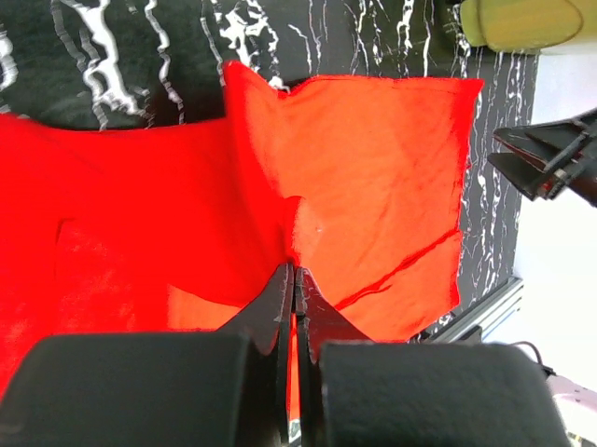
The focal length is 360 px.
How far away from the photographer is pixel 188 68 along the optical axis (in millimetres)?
260

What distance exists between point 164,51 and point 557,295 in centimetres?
87.8

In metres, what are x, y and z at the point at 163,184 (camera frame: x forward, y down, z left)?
(0.247, -0.029, 0.093)

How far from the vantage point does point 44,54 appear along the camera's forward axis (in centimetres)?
20.7

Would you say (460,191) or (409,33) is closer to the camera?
(409,33)

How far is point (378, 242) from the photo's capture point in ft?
1.441

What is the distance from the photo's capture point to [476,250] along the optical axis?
62.6 cm

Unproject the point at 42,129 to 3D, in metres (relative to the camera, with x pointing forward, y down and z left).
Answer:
(0.212, -0.057, 0.152)

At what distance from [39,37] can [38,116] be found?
0.044 metres

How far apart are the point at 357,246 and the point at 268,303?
325 millimetres

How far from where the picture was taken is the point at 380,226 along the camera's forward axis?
1.424 feet

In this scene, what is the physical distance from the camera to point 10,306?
0.715ft

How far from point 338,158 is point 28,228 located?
0.862 ft

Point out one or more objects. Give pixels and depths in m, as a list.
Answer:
- cloth (373,168): 0.406 m

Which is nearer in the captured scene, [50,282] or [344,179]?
[50,282]

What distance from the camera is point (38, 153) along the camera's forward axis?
0.684ft

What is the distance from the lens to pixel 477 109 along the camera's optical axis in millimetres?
531

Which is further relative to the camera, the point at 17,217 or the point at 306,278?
the point at 17,217
